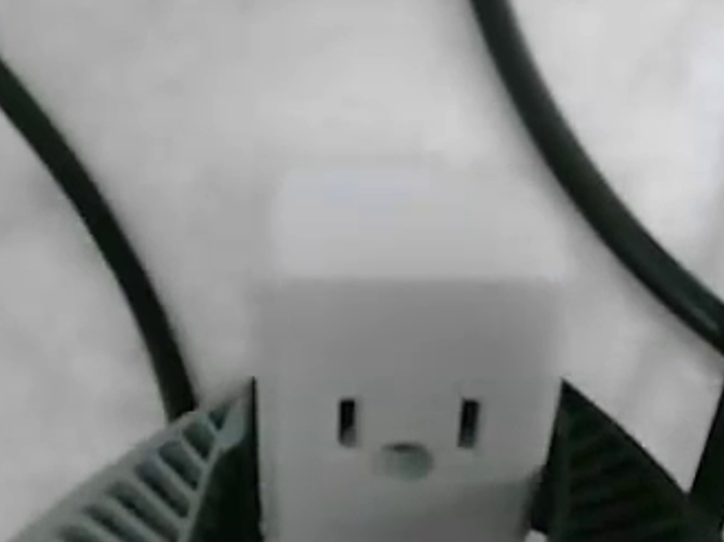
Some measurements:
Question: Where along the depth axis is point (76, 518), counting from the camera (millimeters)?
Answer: 101 millimeters

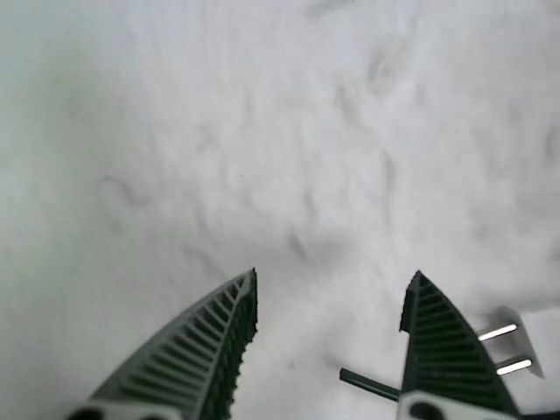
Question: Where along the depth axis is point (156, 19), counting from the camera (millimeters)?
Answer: 143 millimeters

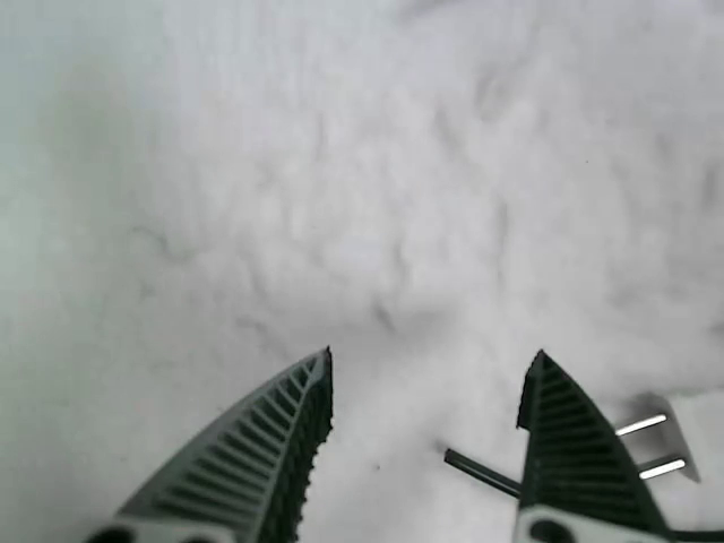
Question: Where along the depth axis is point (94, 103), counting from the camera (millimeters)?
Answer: 149 millimeters

